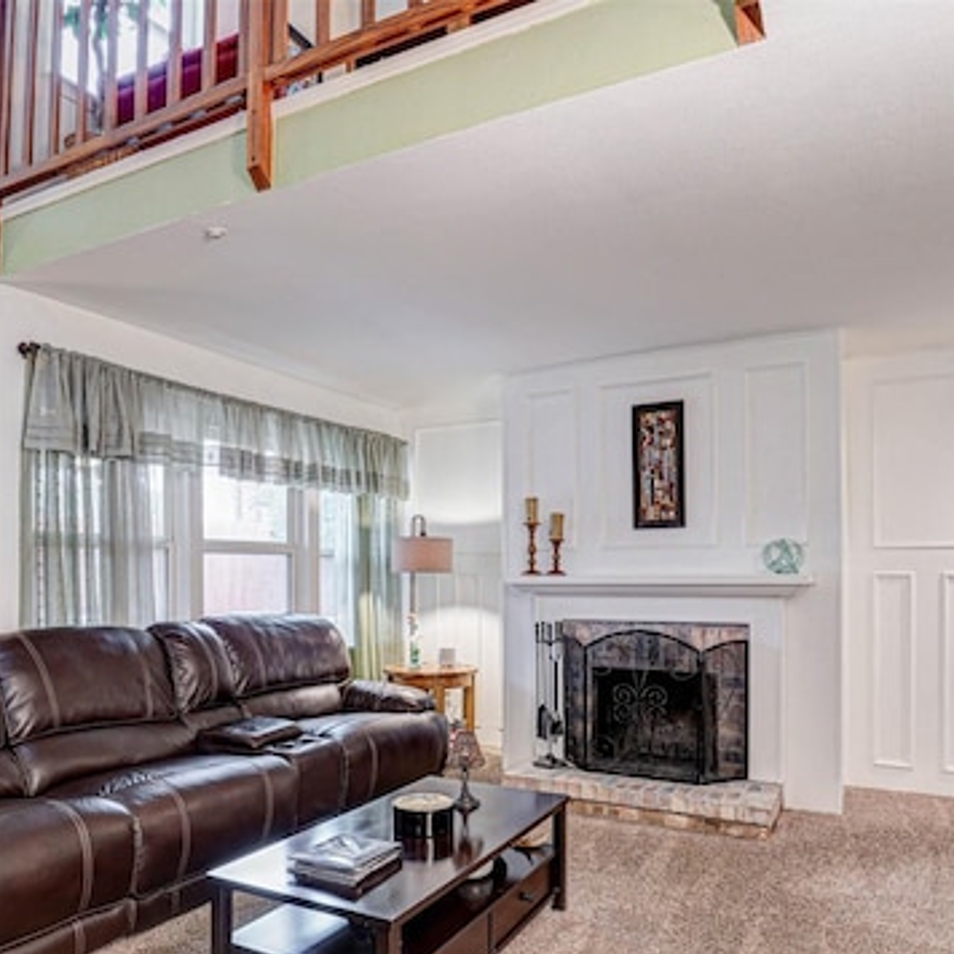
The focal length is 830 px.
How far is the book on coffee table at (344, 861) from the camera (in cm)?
202.1
